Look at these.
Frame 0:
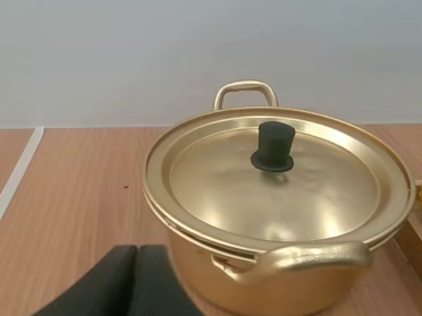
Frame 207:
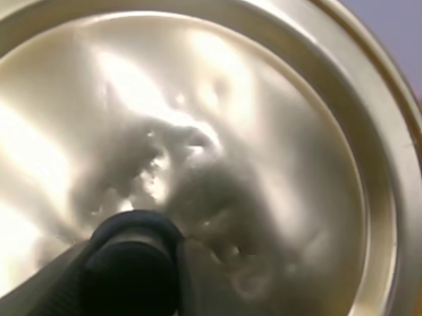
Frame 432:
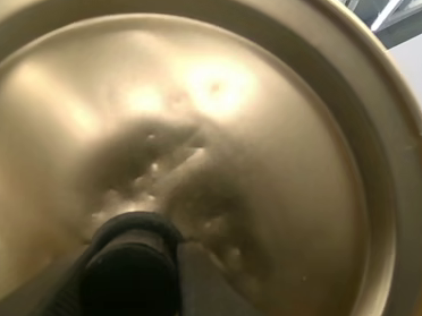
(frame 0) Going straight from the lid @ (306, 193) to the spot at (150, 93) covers 258 millimetres.
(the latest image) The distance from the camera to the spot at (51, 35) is 147 millimetres.
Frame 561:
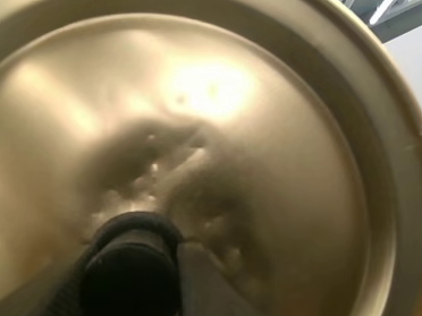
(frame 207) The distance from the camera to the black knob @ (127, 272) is 108 millimetres.
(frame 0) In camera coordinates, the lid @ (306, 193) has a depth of 267 millimetres.
